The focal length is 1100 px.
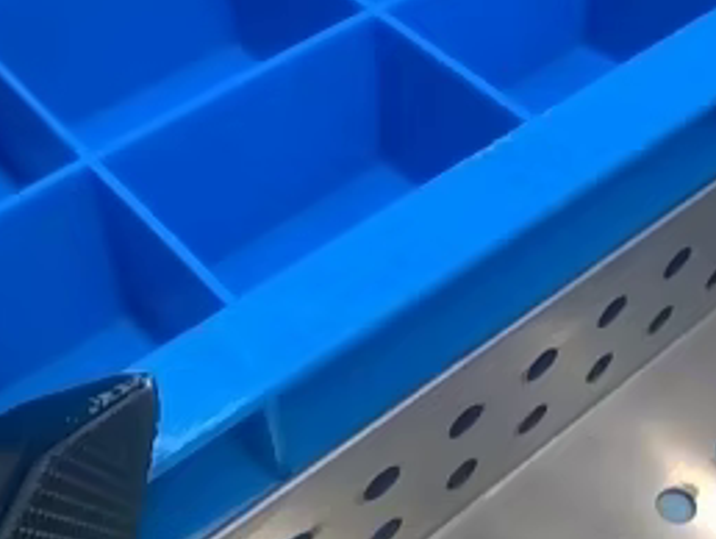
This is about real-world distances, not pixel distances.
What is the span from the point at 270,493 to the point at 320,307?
0.089ft

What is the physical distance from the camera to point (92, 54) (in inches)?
8.92

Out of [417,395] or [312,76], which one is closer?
[417,395]

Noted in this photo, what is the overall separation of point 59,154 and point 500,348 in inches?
3.20

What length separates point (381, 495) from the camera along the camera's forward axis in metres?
0.166

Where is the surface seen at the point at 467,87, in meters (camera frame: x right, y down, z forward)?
(0.019, -0.032, 0.192)

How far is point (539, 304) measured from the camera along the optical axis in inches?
6.57

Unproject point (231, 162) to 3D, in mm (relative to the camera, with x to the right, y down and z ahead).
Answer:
(-22, -19, 197)

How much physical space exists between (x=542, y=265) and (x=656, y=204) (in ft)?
0.085

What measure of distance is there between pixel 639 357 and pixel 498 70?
67mm

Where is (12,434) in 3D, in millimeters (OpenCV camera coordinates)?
(-26, 12, 83)

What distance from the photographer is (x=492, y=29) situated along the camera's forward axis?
0.730 ft

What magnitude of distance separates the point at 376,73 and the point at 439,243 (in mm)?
71

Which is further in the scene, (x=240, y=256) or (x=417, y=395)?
(x=240, y=256)

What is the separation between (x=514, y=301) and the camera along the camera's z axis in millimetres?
162

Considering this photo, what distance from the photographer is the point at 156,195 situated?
0.624ft

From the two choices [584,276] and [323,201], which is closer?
[584,276]

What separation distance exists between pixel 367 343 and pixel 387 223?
1.6 centimetres

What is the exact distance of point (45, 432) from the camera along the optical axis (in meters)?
0.082

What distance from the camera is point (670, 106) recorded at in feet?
0.533

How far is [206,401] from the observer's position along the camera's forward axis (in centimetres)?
12.8
